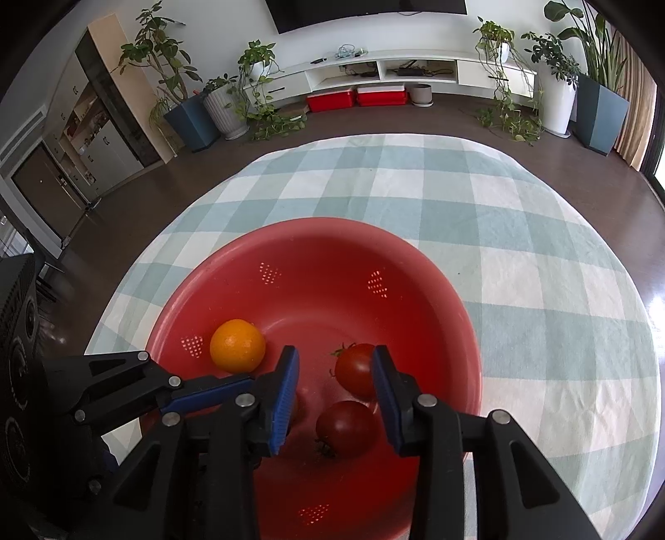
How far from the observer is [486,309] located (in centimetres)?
15.6

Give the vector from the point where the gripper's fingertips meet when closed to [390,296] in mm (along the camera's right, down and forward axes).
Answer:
(33, -32, 20)

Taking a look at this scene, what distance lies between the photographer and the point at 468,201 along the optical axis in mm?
211

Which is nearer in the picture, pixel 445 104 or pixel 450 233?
pixel 450 233

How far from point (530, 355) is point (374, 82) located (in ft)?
5.97

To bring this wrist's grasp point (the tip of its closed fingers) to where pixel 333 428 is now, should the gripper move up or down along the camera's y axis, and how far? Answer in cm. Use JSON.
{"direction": "down", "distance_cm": 3.6}

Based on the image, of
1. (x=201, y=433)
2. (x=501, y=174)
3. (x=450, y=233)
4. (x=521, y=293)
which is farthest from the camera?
(x=501, y=174)

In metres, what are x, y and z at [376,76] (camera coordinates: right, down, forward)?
(0.295, -1.458, 1.284)

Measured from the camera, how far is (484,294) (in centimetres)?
16.2

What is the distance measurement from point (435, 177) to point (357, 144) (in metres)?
0.13

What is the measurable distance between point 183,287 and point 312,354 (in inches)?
4.08

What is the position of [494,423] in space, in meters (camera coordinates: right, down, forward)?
(0.051, 0.043, 0.061)

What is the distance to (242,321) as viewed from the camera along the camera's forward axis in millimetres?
162

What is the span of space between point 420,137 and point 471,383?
0.32 m

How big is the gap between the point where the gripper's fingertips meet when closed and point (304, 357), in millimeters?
47

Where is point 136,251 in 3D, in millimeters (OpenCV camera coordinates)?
(-1360, -253, 1358)

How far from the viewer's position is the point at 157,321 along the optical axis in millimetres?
148

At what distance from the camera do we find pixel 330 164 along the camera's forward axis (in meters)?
0.29

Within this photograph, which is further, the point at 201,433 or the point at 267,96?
the point at 267,96

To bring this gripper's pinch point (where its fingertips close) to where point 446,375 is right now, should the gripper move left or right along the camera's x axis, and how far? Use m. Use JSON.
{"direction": "right", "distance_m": 0.048}

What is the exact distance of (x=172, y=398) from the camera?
0.342 ft

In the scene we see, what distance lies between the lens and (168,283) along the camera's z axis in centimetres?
25.0

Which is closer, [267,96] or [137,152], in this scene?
[267,96]

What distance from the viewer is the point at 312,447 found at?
0.444 feet

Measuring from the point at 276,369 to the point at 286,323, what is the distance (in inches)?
3.47

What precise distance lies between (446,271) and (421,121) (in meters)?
1.54

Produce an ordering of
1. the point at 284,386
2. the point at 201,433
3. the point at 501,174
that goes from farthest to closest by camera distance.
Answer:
1. the point at 501,174
2. the point at 284,386
3. the point at 201,433
